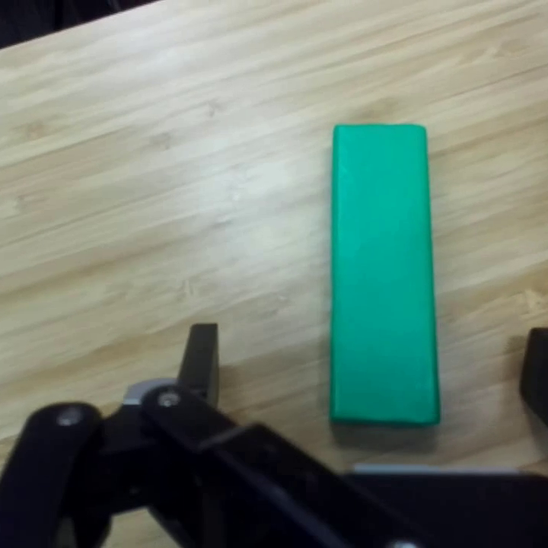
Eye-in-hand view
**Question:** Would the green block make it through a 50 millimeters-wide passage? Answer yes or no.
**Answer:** yes

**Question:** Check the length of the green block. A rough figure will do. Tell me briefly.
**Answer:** Estimated 89 millimeters.

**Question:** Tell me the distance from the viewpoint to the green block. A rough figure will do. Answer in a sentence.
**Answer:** I'd estimate 160 millimeters.

